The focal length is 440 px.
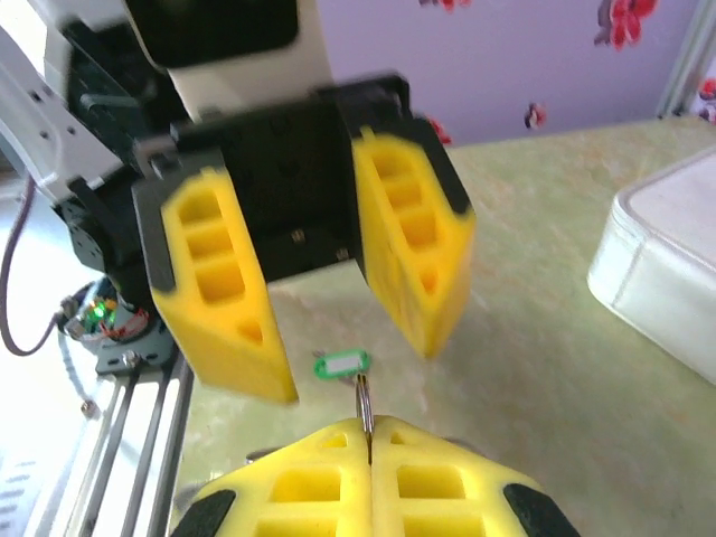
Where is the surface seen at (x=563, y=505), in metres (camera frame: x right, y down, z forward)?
(0.134, 0.156, 0.285)

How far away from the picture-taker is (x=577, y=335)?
382mm

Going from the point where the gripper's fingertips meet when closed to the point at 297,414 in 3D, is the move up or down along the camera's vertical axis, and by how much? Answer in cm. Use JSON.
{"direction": "down", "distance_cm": 8.0}

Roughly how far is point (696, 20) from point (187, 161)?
81.8cm

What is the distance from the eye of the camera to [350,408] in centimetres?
34.9

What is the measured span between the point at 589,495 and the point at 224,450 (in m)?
0.261

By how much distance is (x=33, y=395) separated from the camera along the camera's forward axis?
385 millimetres

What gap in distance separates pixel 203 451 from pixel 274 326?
11.12 inches

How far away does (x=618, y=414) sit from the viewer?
1.070 ft

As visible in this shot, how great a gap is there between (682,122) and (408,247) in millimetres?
734

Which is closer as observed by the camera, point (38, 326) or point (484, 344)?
point (484, 344)

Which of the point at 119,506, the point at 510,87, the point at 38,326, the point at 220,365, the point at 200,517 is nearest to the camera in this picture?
the point at 200,517

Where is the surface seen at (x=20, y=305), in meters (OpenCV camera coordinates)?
(-0.377, 0.041, 0.477)

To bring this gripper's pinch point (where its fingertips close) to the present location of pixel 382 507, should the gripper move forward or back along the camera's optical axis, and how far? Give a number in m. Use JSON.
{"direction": "back", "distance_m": 0.033}

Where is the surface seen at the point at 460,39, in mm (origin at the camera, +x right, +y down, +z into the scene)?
(144, -333, 628)

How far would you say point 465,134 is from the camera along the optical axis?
2.394 feet

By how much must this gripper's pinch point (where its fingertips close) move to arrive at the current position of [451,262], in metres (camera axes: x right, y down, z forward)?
(0.021, -0.038, 0.016)

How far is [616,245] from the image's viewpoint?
36.8 centimetres

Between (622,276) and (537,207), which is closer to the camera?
(622,276)

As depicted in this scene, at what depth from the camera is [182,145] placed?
134mm

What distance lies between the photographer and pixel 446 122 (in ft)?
2.337

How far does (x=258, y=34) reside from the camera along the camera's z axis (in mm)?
124

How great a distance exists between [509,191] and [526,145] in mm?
126

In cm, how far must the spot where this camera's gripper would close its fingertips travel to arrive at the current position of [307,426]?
26.6

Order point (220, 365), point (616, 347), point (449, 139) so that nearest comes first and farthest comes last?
point (220, 365), point (616, 347), point (449, 139)

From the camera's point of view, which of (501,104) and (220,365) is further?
(501,104)
